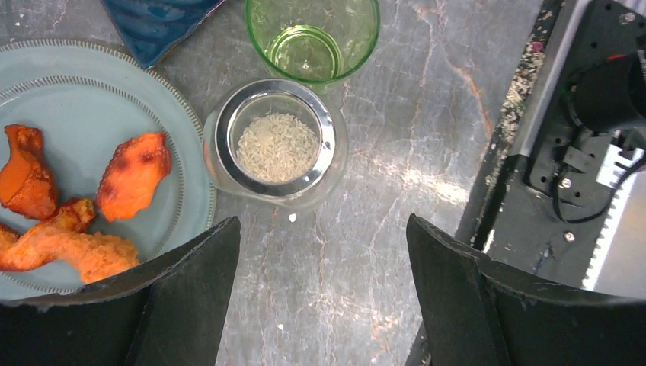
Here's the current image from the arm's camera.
Can you tell me whether point (283, 105) or point (97, 95) is closer to the camera?
Point (283, 105).
What distance is the grey plate at pixel (91, 85) from the camera at? I need it in centimeters.
25.5 centimeters.
Is distance camera to point (98, 290) smaller than 3.1 centimeters? Return a boolean.
False
distance from camera to point (363, 83)? I need it in centimeters.
29.7 centimeters.
Depth estimate for point (396, 139), please. I need it in centimeters.
30.2 centimeters.
Need depth of point (545, 56) from the camera. I need it in centimeters.
33.3 centimeters.
So how far away from us is point (408, 126) in this picture? I need it in centimeters.
30.4 centimeters.
Between the grey plate at pixel (91, 85) and point (98, 290), how far is it? I need it in centimeters.
25.0 centimeters.
